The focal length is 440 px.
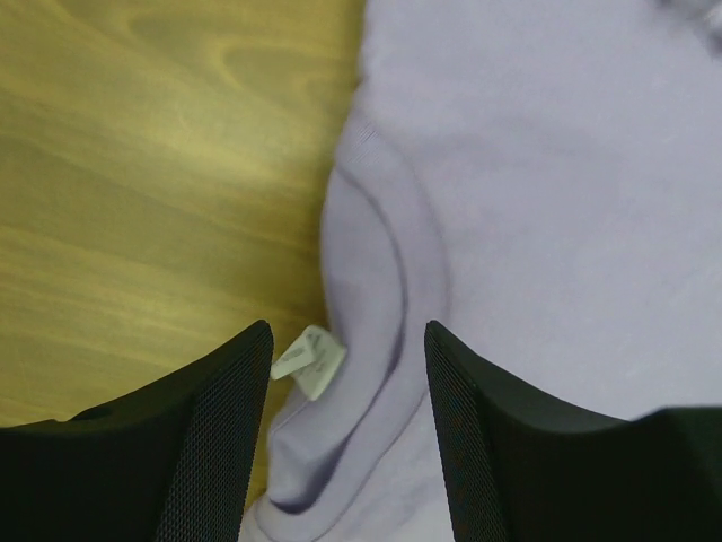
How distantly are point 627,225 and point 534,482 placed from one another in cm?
20.1

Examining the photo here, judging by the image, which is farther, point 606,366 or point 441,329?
point 606,366

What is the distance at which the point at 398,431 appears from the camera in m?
0.217

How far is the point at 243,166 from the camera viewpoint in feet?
0.599

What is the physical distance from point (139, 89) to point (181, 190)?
0.041 meters

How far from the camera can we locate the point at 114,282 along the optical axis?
183 millimetres

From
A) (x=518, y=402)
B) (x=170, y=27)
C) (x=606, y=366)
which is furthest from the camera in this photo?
(x=606, y=366)

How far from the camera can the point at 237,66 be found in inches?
6.89

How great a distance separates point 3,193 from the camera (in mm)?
170

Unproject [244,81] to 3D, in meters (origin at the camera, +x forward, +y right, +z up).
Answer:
(0.177, -0.048, 0.079)

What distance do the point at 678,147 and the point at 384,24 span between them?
153 mm

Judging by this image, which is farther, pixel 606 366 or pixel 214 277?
pixel 606 366

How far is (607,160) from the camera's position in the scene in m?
0.208

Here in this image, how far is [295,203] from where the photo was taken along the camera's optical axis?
189 mm

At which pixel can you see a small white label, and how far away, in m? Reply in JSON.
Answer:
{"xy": [307, 361], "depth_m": 0.190}

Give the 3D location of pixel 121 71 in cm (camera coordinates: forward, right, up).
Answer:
(16.9, -9.4, 7.9)

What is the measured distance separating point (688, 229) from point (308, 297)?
0.636 feet

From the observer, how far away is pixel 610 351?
0.749 feet
